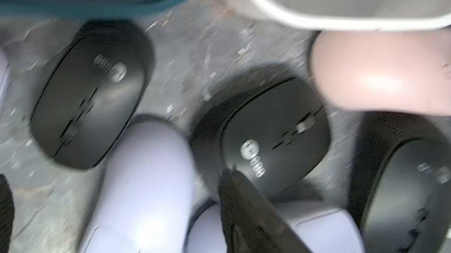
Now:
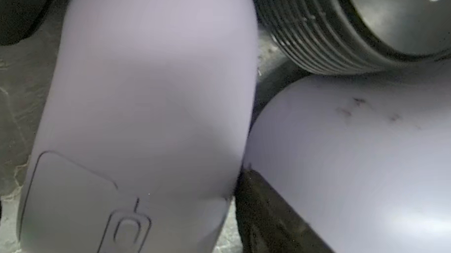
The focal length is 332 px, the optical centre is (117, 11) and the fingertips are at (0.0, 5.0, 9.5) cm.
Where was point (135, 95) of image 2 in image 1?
[141, 203]
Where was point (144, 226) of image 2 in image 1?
out of view
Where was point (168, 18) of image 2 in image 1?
[157, 169]
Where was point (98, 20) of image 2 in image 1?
[125, 164]
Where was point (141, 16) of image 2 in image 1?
[146, 167]
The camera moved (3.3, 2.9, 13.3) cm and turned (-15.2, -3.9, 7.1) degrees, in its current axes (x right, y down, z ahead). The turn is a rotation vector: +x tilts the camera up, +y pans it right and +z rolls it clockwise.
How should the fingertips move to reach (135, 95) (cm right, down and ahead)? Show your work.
Same point in image 1: (141, 203)
Lens distortion: small
Corrected for the turn = (141, 203) rotated by (15.2, 3.9, -7.1) degrees = (176, 95)
Disparity in x = 176 - 135 = 41 px
Pixels from centre = 176 - 117 = 59 px
Depth = (focal length * move right - pixels from centre * move ahead) / disparity = (332 * 3.3 - 59 * 13.3) / 41 = (1095.6 - 784.7) / 41 = 310.9 / 41 = 7.6 cm
Right of the camera = (x - centre x) * depth / focal length = (135 - 117) * 7.6 / 332 = 0.4 cm
Down from the camera = (y - centre y) * depth / focal length = (95 - 11) * 7.6 / 332 = 1.9 cm
Offset = (right, down, depth) - fingertips = (0.4, 1.9, 7.6) - (0.0, 5.0, 9.5) = (0.4, -3.1, -1.9) cm
Would the fingertips close on that exact spot? no
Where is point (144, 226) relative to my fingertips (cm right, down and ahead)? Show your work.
Same point in image 1: out of view, so can't triangulate
Depth ~ 8.1 cm
Right of the camera ~ 0.7 cm
Down from the camera ~ 4.9 cm
Offset = (right, down, depth) - fingertips = (0.7, 4.9, 8.1) - (0.0, 5.0, 9.5) = (0.7, -0.1, -1.4) cm
Would the fingertips close on that exact spot? yes
